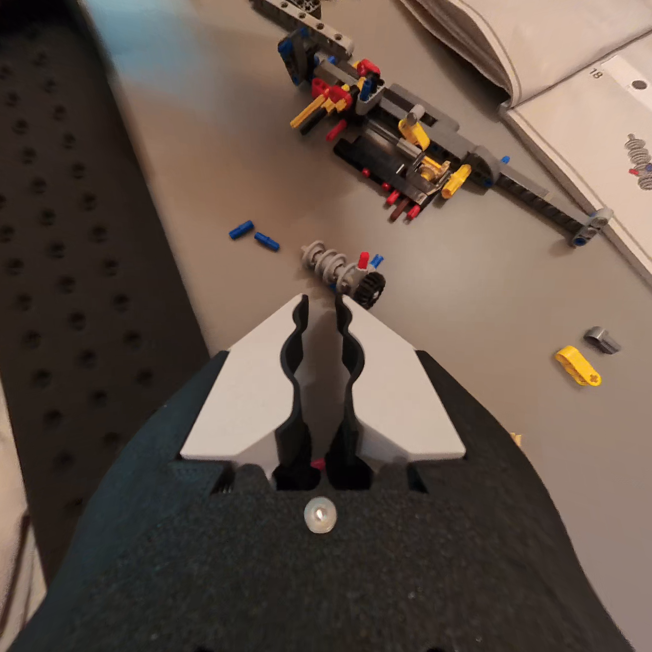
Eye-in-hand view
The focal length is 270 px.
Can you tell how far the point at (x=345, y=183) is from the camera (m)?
0.179 metres
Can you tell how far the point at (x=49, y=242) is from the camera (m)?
0.149 metres
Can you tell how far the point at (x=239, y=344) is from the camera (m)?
0.099 metres
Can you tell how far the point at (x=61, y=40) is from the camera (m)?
0.175 metres
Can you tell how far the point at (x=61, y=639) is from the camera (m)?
0.037 metres
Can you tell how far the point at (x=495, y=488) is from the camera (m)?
0.057 metres
